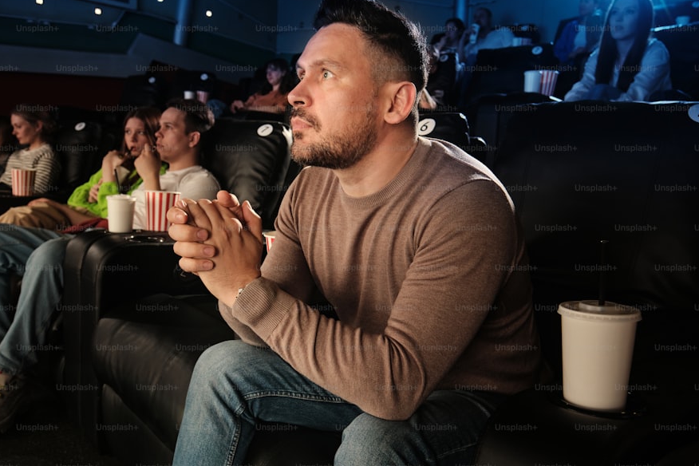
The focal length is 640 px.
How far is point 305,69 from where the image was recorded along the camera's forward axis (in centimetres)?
114

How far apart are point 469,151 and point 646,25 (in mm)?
1577

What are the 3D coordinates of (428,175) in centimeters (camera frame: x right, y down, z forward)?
(13, -10, 106)

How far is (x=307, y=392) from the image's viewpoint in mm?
1073

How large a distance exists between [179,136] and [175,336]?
3.56 feet

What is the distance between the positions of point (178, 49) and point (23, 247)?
5.90m

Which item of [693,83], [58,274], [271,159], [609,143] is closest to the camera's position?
[609,143]

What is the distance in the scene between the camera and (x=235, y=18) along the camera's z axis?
8.35 meters

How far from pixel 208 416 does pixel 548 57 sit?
3.73m

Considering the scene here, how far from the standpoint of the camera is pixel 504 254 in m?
0.93

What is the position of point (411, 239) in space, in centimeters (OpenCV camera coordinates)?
(10, 1, 103)

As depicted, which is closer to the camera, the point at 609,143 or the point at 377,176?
the point at 377,176

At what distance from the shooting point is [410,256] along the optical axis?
103cm

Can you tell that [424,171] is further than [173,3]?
No

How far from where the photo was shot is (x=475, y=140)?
6.51 feet

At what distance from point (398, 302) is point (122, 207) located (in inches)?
46.0

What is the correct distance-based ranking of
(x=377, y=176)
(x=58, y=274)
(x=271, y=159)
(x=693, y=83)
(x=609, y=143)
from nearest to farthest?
(x=377, y=176) → (x=609, y=143) → (x=58, y=274) → (x=271, y=159) → (x=693, y=83)

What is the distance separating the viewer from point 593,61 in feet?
10.6

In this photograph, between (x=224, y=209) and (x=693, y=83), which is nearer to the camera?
(x=224, y=209)

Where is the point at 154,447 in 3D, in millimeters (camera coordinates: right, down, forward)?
(-431, 473, 1412)

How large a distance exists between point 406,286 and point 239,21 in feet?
26.8

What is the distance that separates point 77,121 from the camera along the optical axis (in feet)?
11.7

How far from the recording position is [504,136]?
157 centimetres
